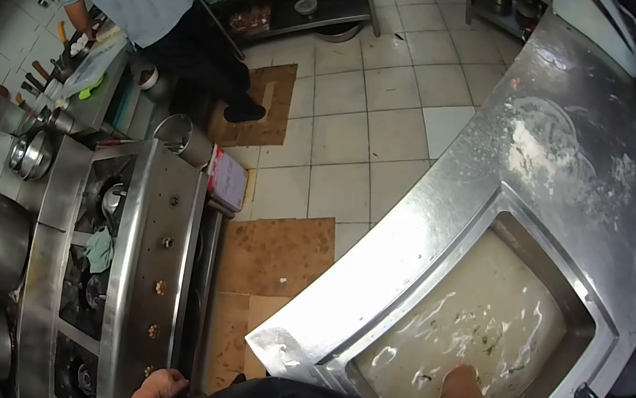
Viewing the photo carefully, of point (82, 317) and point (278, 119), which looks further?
point (278, 119)

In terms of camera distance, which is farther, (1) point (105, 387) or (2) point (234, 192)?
(2) point (234, 192)

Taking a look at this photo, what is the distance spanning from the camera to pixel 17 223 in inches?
28.10

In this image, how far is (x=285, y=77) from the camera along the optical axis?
71.61 inches

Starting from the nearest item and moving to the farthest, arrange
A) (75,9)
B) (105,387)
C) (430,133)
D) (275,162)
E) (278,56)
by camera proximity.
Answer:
(105,387)
(75,9)
(430,133)
(275,162)
(278,56)

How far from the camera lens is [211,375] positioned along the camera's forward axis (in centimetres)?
131.8

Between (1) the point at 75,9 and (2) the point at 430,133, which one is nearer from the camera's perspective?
(1) the point at 75,9

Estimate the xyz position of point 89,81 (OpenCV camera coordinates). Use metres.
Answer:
(-0.900, -0.479, 0.910)

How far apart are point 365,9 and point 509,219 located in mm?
1730

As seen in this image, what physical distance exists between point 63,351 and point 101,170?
2.461 feet

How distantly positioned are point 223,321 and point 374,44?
183.8cm

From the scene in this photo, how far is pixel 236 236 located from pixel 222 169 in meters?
0.365

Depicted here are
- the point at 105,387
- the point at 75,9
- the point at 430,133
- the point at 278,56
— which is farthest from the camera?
the point at 278,56

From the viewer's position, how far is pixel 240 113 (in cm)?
179.6

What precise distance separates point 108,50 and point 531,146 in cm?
156.6

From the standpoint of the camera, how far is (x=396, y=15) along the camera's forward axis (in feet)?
5.863

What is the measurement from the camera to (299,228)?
57.56 inches

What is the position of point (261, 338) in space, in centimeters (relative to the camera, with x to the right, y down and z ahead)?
(-9.5, 25.5, 51.3)

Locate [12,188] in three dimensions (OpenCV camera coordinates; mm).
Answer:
(-1345, -33, 852)

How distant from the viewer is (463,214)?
0.501 meters

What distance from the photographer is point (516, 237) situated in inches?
20.89

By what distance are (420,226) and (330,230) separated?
952 mm

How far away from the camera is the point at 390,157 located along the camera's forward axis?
4.833 feet
